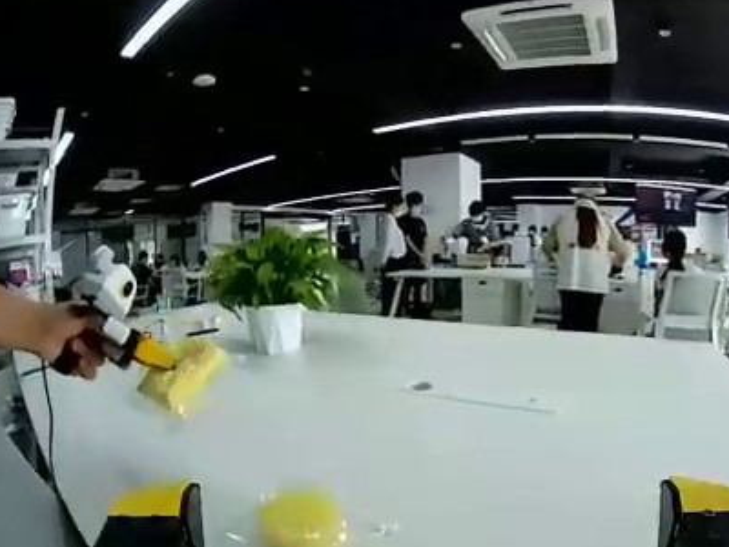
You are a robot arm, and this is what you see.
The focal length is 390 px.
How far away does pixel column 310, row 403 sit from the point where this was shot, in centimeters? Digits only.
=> 62.9
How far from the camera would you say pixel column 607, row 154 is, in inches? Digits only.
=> 193.2
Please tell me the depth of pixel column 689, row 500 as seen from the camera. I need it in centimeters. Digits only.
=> 6.1
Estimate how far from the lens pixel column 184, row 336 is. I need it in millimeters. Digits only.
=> 1211
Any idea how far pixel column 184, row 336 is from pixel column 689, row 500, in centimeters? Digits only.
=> 135.8
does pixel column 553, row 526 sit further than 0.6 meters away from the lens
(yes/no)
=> No.
